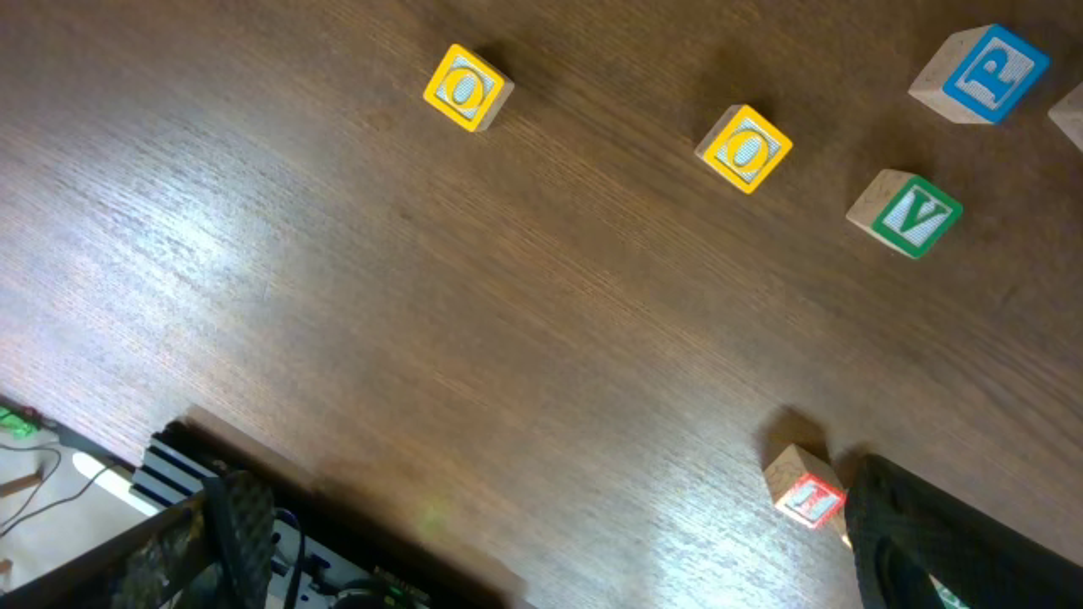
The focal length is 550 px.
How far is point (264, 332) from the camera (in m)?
0.360
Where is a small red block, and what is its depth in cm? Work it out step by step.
Location: (806, 491)
Edges: (785, 515), (822, 460)
Apparent size = √((822 − 785)² + (515 − 460)²) = 66 px
True size ≈ 3.9 cm
Distance from the camera = focal length × true size / apparent size = 550 × 3.9 / 66 = 32.5 cm
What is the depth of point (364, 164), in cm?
31.5
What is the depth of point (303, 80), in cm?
30.4
